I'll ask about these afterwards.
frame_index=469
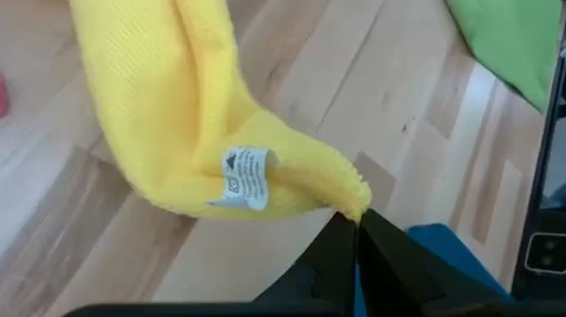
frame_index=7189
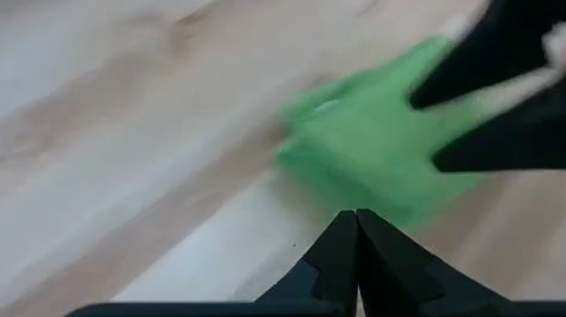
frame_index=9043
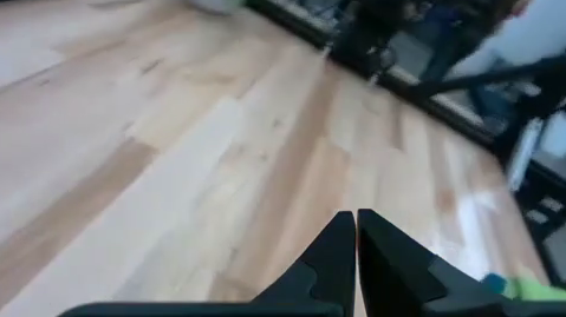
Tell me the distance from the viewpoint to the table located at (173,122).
15.4 in
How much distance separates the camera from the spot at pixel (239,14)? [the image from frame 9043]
27.1 in
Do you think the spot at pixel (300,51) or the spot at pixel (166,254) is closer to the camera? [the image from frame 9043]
the spot at pixel (166,254)
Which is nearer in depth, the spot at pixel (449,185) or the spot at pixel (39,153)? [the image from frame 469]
the spot at pixel (39,153)
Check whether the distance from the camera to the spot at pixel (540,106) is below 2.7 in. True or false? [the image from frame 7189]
false
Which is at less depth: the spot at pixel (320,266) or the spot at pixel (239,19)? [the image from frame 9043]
the spot at pixel (320,266)
